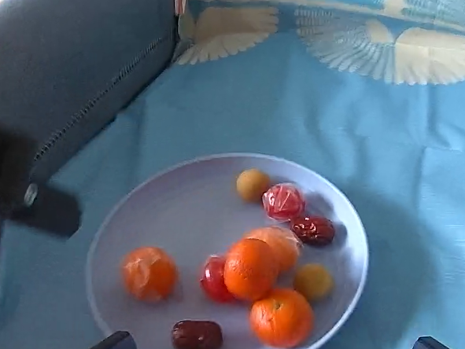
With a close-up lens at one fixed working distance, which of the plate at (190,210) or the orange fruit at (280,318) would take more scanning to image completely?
the plate

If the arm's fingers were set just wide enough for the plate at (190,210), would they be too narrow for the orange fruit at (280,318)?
no

